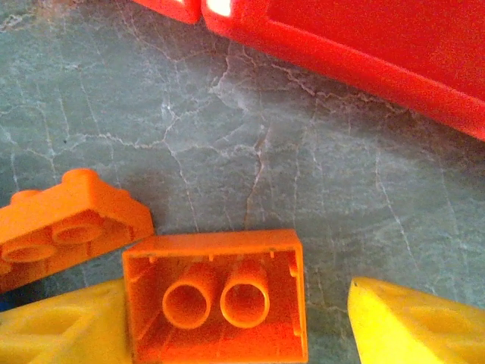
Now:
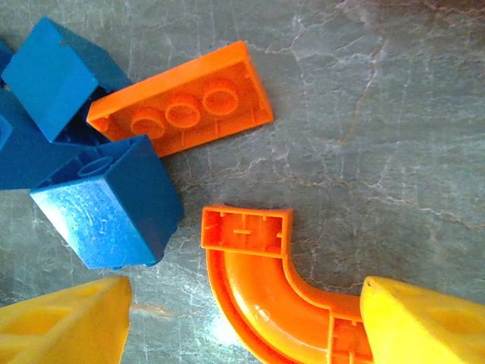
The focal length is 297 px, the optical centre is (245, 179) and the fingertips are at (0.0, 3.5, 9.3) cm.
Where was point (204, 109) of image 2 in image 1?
[58, 243]
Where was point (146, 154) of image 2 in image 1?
out of view
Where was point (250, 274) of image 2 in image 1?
out of view
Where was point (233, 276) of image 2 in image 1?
out of view
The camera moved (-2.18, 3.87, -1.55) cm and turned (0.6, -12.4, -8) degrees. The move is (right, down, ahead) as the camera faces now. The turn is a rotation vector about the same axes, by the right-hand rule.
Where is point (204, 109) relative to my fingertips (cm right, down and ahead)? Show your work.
Match in image 1: (58, 243)
Lens distortion: small
Corrected for the turn = (58, 243) rotated by (-0.6, 12.4, 8) degrees = (131, 220)
Disparity in y = 220 − 109 = 111 px
Pixels from centre = 220 − 179 = 41 px
Depth = (focal length × move down − pixels from centre × move ahead) / disparity = (297 × 3.87 − 41 × (-1.55)) / 111 = (1149.39 − (-63.55)) / 111 = 1212.94 / 111 = 10.9 cm
Right of the camera = (x − centre x) × depth / focal length = (204 − 245) × 10.9 / 297 = -1.5 cm
Down from the camera = (y − centre y) × depth / focal length = (109 − 179) × 10.9 / 297 = -2.6 cm
From the fingertips = (right, down, depth) − fingertips = (-1.5, -2.6, 10.9) − (0.0, 3.5, 9.3) = (-1.5, -6.1, 1.6) cm
Would closing now pinch that exact spot? no
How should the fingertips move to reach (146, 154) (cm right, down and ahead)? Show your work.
Match in image 1: out of view, so can't triangulate
Depth ≈ 11.1 cm
Right of the camera = (x − centre x) × depth / focal length = (146 − 245) × 11.1 / 297 = -3.7 cm
Down from the camera = (y − centre y) × depth / focal length = (154 − 179) × 11.1 / 297 = -0.9 cm
From the fingertips = (right, down, depth) − fingertips = (-3.7, -0.9, 11.1) − (0.0, 3.5, 9.3) = (-3.7, -4.4, 1.8) cm
Would closing now pinch that exact spot? no
